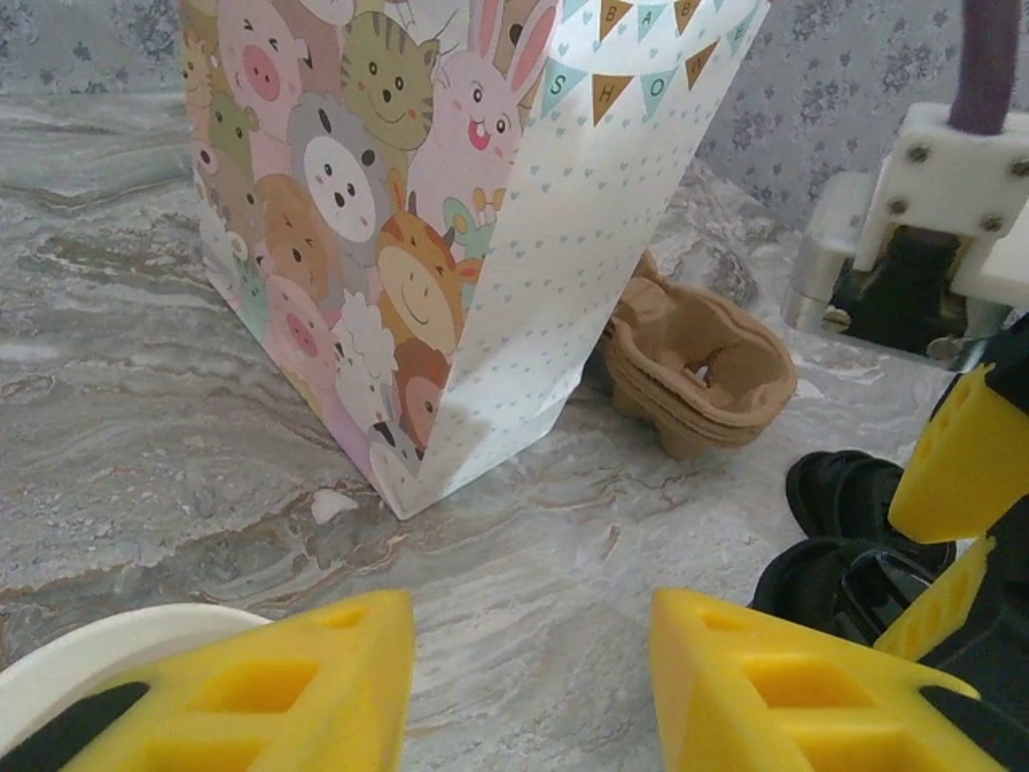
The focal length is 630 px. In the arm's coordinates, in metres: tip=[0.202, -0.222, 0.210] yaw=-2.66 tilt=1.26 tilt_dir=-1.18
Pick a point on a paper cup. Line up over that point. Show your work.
Paper cup: at (97, 660)
Spot straight below the gripper: below the picture
Offset right in the picture ≈ -0.079 m
Offset up in the picture ≈ 0.014 m
Picture right, in the arm's axes = (cos(yaw), sin(yaw)) = (cos(-2.66), sin(-2.66)) = (-0.886, -0.463)
Picture up, in the arm's axes = (-sin(yaw), cos(yaw)) = (0.463, -0.886)
Move = offset right · picture right + offset up · picture up = -0.079 · (-0.886, -0.463) + 0.014 · (0.463, -0.886) = (0.076, 0.024) m
Target = tip + move = (0.202, -0.222) + (0.076, 0.024) = (0.278, -0.198) m
Distance to move = √(0.076² + 0.024²) = 0.080 m
Already lined up (within 0.02 m)? 0.080 ≥ 0.02, so no
